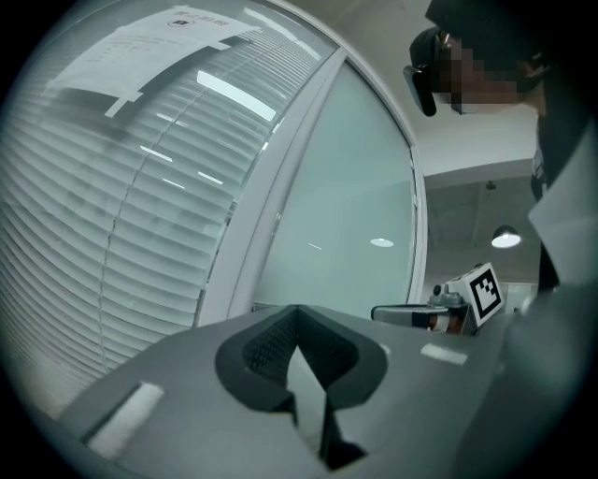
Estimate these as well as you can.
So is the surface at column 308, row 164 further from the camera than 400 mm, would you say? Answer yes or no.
No
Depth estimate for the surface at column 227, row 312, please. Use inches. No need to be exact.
About 6 in.
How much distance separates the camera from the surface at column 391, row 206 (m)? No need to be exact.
It's about 0.51 m away.
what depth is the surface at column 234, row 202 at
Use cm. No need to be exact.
Its depth is about 19 cm.
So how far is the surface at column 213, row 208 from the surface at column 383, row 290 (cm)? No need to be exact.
Somewhere around 56 cm.
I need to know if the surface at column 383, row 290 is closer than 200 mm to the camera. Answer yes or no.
No
